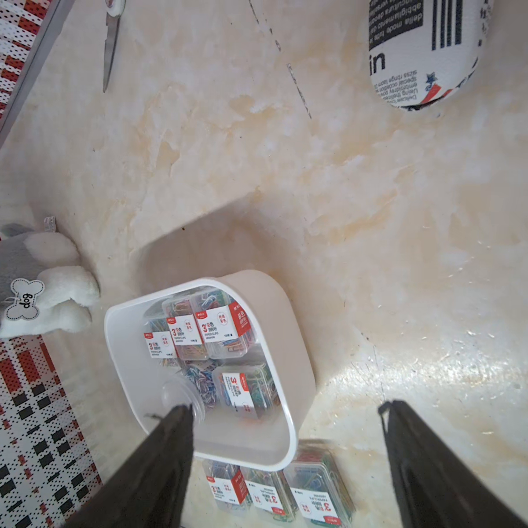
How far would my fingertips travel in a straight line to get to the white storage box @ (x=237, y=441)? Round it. 9 inches.
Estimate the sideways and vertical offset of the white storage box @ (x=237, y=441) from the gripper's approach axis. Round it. 2 inches to the left, then 8 inches down.
